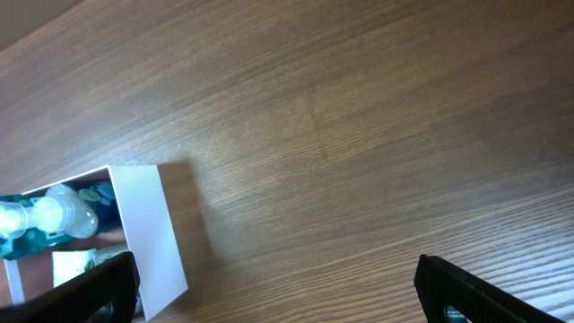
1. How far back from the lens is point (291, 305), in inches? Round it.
15
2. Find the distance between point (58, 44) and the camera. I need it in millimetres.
474
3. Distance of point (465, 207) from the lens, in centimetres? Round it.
35
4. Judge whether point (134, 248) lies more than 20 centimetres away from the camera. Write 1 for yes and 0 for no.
1
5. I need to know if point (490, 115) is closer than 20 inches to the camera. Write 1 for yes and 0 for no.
1
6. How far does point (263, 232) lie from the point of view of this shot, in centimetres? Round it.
40
